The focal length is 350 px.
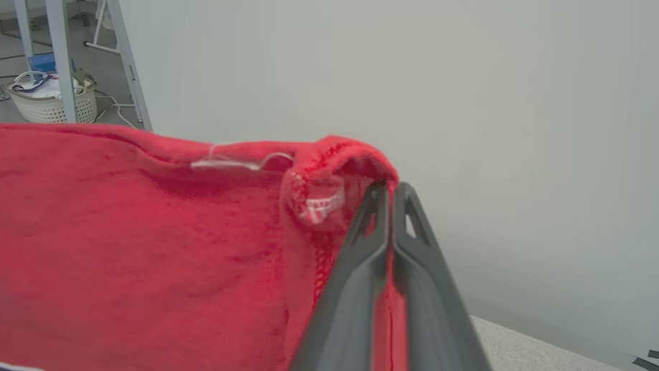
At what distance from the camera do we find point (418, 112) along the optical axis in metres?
0.52

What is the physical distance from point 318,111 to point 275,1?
7.30 inches

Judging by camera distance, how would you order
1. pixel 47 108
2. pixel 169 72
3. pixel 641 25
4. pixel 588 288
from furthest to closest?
pixel 47 108 → pixel 169 72 → pixel 588 288 → pixel 641 25

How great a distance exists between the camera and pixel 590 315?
557 millimetres

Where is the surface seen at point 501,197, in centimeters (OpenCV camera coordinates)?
(26.9, 2.0, 52.3)

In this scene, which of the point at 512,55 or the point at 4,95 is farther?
the point at 4,95

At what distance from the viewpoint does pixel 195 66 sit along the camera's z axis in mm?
700

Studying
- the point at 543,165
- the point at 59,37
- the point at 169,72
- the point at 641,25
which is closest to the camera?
the point at 641,25

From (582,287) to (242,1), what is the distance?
72.6 cm

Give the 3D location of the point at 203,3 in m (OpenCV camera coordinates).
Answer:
(-0.217, -0.313, 0.610)

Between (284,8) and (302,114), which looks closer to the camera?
(284,8)

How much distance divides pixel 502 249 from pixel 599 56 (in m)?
0.34

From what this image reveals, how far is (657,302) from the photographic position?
485mm

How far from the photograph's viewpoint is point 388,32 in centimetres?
47.4

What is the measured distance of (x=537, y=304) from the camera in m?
0.60

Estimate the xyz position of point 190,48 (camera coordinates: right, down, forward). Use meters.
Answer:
(-0.262, -0.260, 0.681)

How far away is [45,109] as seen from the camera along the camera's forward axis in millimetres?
1440

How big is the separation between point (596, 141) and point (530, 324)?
1.266 ft

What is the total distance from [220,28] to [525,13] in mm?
492

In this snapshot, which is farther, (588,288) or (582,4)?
(588,288)

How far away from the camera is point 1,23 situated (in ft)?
8.12

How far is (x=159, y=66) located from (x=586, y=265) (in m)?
0.88

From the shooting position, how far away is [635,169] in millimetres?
405
